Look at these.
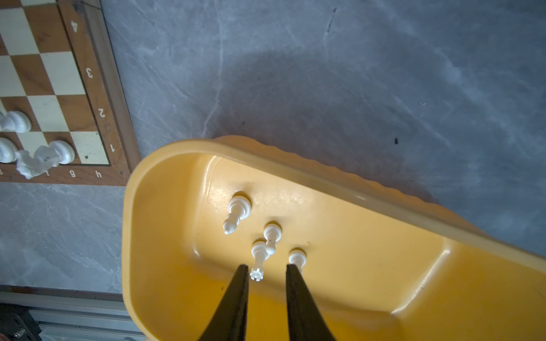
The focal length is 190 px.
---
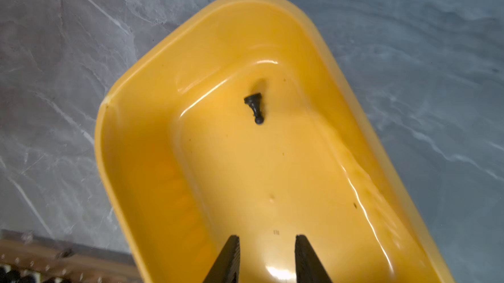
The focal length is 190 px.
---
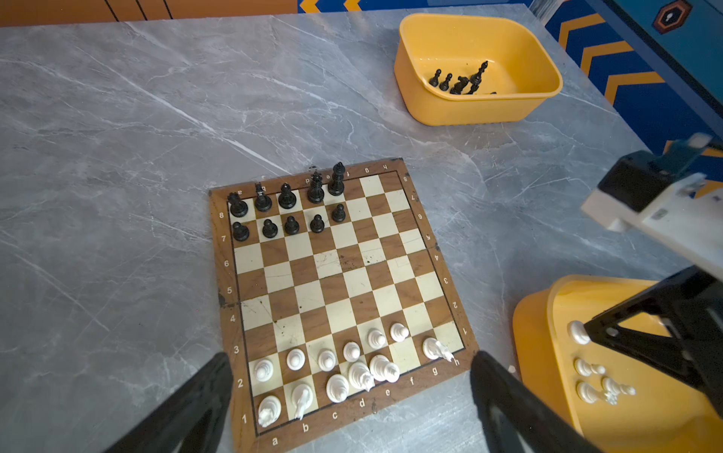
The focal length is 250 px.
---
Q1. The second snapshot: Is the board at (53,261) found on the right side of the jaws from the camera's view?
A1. no

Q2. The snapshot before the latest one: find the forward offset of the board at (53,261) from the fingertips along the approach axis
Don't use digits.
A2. seven centimetres

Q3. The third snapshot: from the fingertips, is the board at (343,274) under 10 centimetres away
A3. no

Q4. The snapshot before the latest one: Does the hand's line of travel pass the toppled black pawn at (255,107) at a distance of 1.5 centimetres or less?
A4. no

